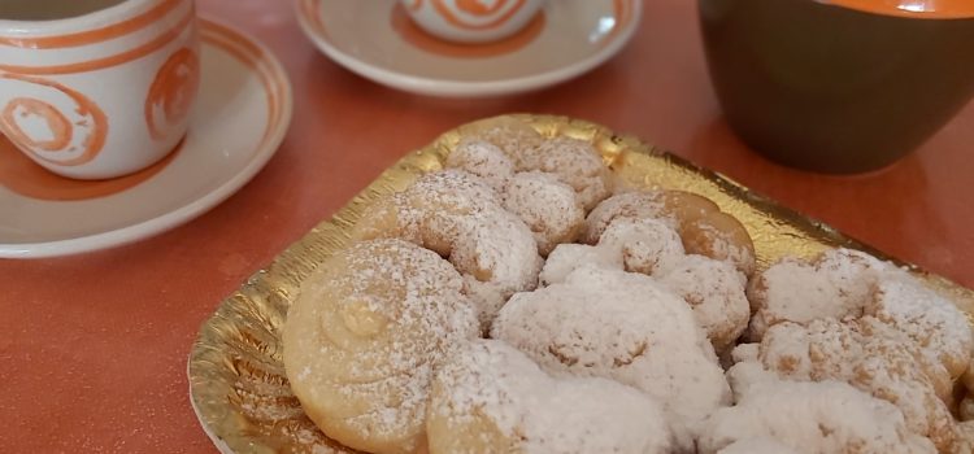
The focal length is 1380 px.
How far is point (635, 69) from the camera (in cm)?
45.2
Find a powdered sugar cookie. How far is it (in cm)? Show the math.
Position in the image: (669, 270)
Edges: (557, 247), (749, 309)
Size in pixels = √((749 - 557)² + (309 - 247)²) = 202 px
Real size ≈ 4.6 cm
Depth = focal length · real size / size in pixels = 1380 · 4.6 / 202 = 31.4 cm
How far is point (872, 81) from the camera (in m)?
0.360
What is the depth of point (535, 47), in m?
0.448
